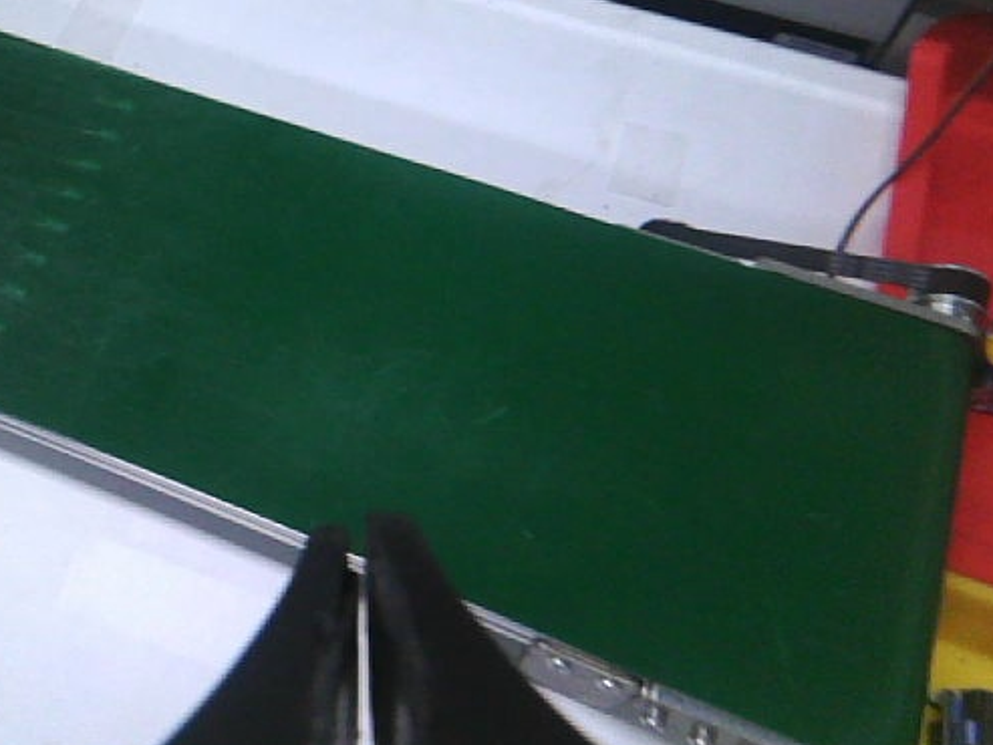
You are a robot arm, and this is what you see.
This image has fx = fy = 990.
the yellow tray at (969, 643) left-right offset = 9 in to the right
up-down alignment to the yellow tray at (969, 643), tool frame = 6 in down
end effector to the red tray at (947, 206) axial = 13 in
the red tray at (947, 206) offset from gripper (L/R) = 10 in to the right
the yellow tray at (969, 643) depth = 14 in
